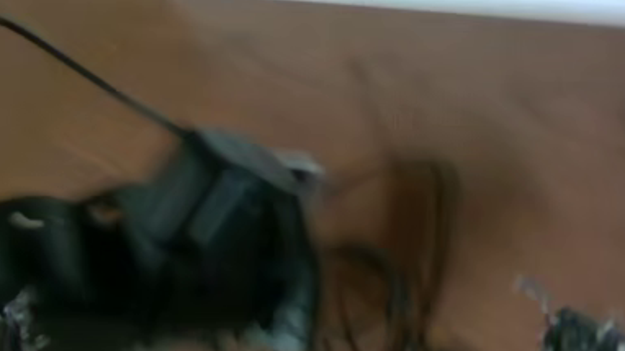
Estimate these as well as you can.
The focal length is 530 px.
Operator: Seen from the camera, which is farther off, point [584, 116] or point [475, 36]?
Robot: point [475, 36]
Operator: From the camera's point of view, is point [457, 49] more than 1300 millimetres away?
Robot: nope
Operator: Depth reading at point [120, 5]?
Robot: 922 millimetres
Operator: Depth estimate for point [598, 337], please.
Robot: 88 millimetres
Operator: Is point [233, 186] further away from the camera than point [347, 350]?
Robot: nope
Operator: Find the real distance, not the image one, between point [120, 5] and point [475, 36].
Robot: 643 millimetres
